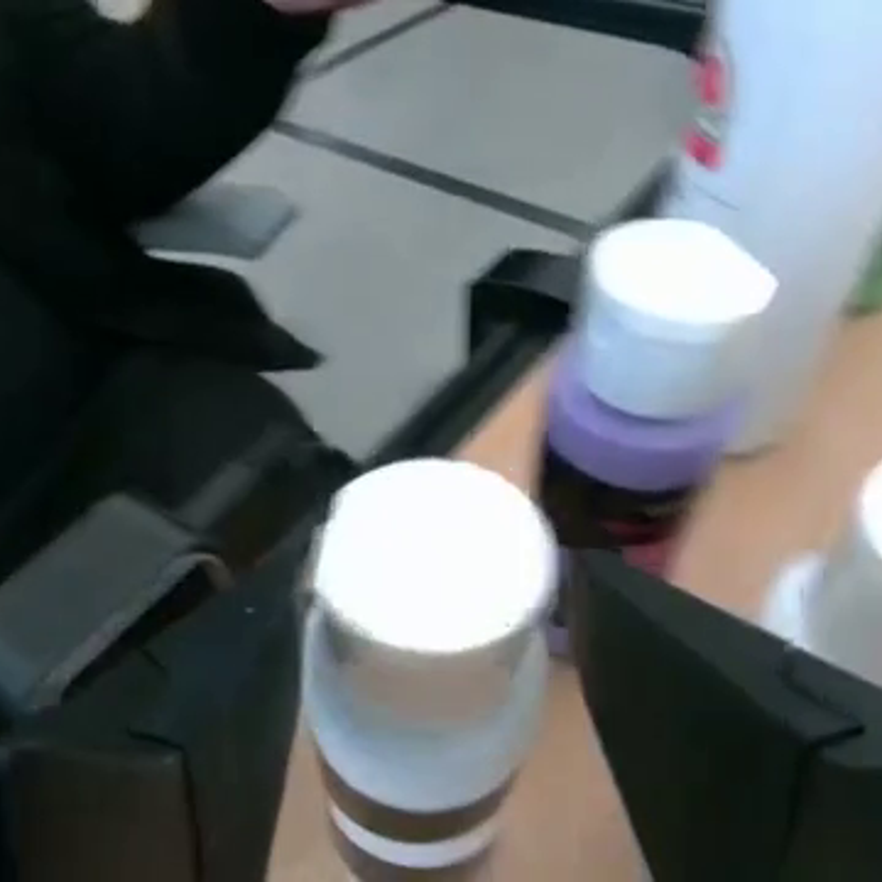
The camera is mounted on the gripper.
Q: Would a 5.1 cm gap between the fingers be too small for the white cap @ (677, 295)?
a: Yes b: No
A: b
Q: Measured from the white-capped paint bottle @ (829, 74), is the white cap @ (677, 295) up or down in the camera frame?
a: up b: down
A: b
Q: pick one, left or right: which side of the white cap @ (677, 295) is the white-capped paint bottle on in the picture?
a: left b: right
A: b
